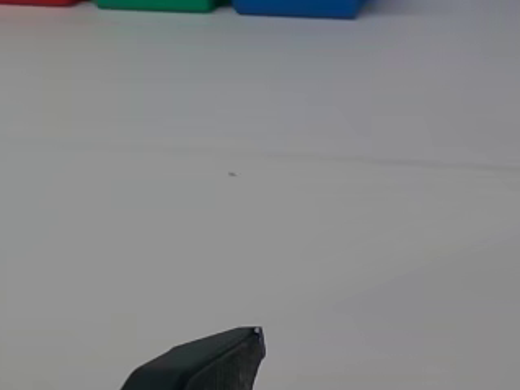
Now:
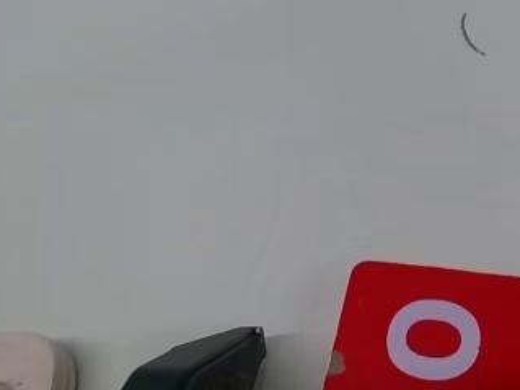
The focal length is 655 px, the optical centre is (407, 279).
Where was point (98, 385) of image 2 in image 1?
out of view
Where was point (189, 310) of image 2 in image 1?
out of view
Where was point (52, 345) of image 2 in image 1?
out of view
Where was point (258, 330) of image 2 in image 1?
on the gripper
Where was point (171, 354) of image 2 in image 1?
on the gripper
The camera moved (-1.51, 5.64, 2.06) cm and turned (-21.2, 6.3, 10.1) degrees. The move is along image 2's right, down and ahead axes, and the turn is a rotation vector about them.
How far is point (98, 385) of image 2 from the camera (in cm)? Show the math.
In image 1: out of view, so can't triangulate
Depth by eye: about 11.6 cm
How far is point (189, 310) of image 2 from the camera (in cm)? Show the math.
In image 1: out of view, so can't triangulate
Depth by eye: about 12.4 cm
